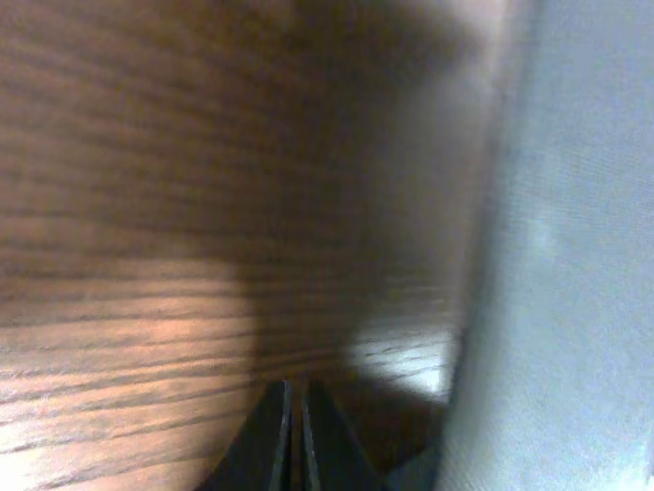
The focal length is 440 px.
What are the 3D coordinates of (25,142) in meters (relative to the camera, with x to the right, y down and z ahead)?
(-0.064, -0.022, 0.089)

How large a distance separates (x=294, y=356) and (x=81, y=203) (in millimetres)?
90

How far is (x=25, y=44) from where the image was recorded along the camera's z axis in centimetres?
8.6

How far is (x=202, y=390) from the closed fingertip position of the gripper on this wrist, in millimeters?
49

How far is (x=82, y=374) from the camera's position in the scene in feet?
0.344

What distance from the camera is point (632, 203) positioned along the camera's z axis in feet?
0.386

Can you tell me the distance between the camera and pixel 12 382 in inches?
3.70

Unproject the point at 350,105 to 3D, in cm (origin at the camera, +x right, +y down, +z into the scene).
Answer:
(0.8, -5.0, 15.8)

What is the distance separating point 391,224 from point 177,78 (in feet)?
0.348

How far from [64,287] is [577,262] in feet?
0.416

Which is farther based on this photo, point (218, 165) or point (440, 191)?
point (440, 191)

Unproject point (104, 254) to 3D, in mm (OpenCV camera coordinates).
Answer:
(-55, 2, 104)

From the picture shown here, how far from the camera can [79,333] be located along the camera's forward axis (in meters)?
0.103

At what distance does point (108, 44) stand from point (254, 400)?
11.4 cm

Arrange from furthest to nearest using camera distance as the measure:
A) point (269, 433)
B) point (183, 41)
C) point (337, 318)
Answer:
point (337, 318) > point (183, 41) > point (269, 433)

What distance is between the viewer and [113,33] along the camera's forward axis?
98 millimetres

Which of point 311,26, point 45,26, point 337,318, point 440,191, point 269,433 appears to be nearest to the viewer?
point 269,433

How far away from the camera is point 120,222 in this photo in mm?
106

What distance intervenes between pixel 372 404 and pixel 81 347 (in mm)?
134

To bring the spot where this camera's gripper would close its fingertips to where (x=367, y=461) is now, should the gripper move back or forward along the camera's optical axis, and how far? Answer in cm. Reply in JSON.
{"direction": "back", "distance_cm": 3.3}

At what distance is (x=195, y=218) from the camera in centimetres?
12.1

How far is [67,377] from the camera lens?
0.336ft

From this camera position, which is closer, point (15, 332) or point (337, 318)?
point (15, 332)

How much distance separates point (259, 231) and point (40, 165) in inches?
2.50

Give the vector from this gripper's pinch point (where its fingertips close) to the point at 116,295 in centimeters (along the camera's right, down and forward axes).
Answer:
(-4.5, -2.1, 1.3)

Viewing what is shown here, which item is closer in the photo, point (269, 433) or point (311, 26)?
point (269, 433)

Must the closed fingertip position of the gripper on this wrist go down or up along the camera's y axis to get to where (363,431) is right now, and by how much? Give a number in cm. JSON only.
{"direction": "down", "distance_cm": 4.9}
